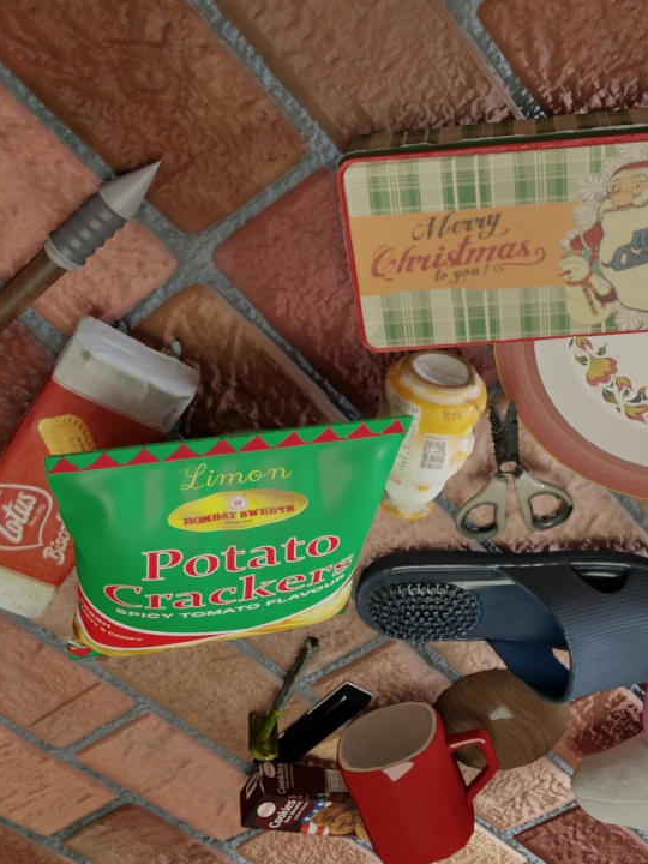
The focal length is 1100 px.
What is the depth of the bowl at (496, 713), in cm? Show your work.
Edge pixels: (434, 707), (569, 707)
Real size: about 11.0 cm
Size in pixels = 569 - 434 = 135 px
Depth = focal length * real size / size in pixels = 1100 * 11.0 / 135 = 89.6 cm
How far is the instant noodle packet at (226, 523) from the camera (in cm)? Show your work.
Edge pixels: (44, 470), (410, 426)
Real size: about 22.7 cm
Size in pixels = sqrt((410 - 44)^2 + (470 - 426)^2) = 369 px
Depth = focal length * real size / size in pixels = 1100 * 22.7 / 369 = 67.7 cm
